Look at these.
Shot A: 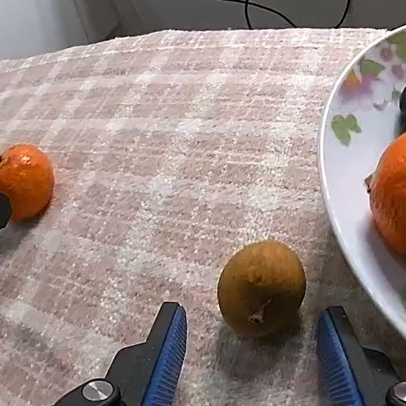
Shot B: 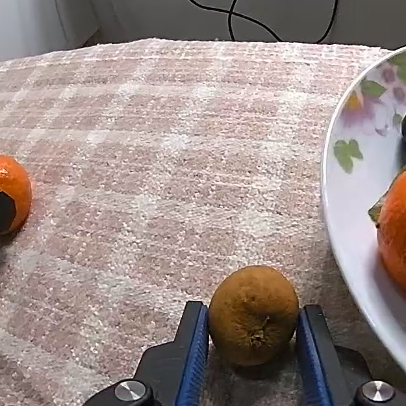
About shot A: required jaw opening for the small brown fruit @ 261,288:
2.8 centimeters
